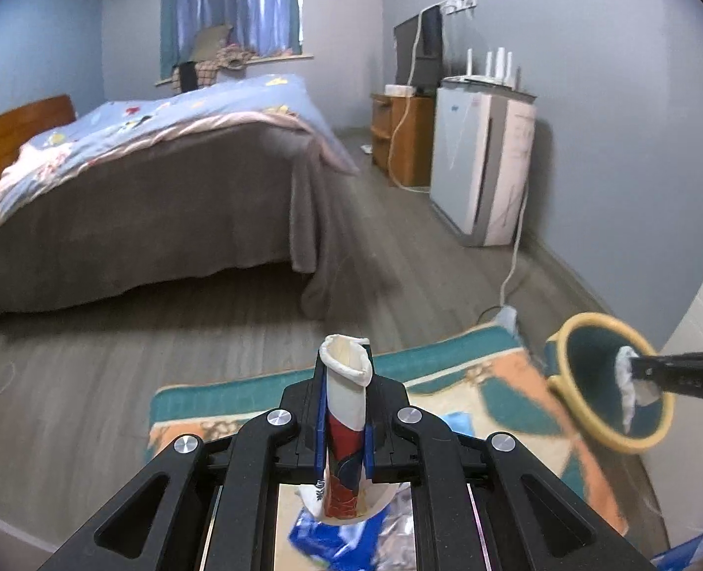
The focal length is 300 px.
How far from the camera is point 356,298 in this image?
33.49 inches

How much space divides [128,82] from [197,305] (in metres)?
3.129

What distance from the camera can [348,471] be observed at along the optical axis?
0.079 meters

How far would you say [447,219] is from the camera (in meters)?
1.190

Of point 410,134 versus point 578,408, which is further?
point 410,134

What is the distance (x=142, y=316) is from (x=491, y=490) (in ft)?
3.222

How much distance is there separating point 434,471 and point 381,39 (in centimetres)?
337.2

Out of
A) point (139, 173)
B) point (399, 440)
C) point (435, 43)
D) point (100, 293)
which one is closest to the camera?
point (399, 440)

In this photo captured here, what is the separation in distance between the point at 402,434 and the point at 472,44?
164.5 centimetres

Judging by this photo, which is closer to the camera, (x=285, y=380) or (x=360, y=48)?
(x=285, y=380)

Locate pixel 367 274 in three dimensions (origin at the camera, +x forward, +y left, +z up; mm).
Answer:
(938, -49, 35)

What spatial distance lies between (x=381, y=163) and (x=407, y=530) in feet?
5.688

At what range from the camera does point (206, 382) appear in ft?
2.008

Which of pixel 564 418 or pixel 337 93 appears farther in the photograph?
pixel 337 93

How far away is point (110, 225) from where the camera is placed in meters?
0.595

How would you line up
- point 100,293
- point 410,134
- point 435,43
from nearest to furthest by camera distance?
point 100,293 → point 435,43 → point 410,134

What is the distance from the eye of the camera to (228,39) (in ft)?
7.441

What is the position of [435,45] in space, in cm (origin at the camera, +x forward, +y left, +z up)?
(105.0, -39.6, 111.4)

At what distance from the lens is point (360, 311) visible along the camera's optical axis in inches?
31.69

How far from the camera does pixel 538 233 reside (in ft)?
3.243

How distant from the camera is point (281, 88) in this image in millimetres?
717

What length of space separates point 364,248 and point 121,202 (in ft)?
2.579

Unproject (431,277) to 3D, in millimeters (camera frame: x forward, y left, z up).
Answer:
(926, -248, 24)
